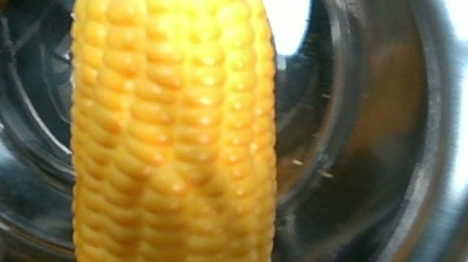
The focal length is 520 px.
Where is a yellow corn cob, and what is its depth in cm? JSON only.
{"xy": [172, 43], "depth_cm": 9.7}
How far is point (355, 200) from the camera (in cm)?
20.4
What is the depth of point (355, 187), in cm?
20.6
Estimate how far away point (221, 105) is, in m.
0.101
